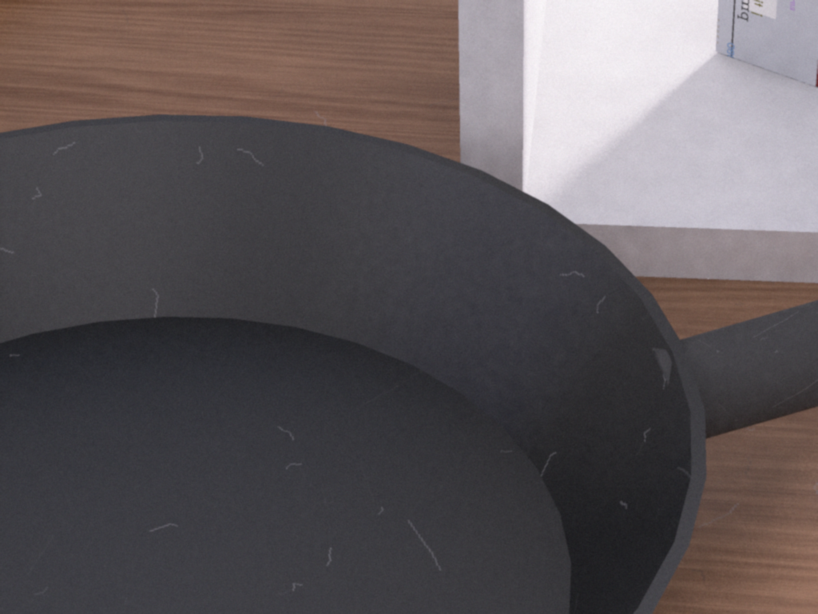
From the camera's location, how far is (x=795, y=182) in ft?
2.178

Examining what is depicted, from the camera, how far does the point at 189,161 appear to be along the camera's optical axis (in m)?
0.638

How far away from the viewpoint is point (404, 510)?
1.913 ft

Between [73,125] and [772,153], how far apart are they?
178 mm

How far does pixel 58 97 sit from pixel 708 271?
0.195m

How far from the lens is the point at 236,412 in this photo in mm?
612

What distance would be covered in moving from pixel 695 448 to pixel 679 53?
206 mm

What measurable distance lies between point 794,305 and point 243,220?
0.448ft

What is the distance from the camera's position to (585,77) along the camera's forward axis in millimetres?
707

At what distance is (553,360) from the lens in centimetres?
59.5

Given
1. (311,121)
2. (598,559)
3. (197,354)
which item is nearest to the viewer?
(598,559)

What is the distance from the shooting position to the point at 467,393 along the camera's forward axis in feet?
2.017

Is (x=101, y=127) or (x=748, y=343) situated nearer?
(x=748, y=343)

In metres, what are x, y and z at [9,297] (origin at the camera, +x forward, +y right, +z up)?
(0.636, -0.096, 0.002)

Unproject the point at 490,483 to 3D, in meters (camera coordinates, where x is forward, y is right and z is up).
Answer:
(0.590, 0.018, -0.039)

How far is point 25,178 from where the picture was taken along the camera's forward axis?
25.00 inches

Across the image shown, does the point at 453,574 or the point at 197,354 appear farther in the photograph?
the point at 197,354

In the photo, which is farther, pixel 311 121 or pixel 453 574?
pixel 311 121

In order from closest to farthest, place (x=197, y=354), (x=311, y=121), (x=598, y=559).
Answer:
(x=598, y=559) < (x=197, y=354) < (x=311, y=121)

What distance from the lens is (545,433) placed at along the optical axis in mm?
593

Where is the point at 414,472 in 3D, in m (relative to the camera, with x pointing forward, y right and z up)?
(0.593, 0.001, -0.037)

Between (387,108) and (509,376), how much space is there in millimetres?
141
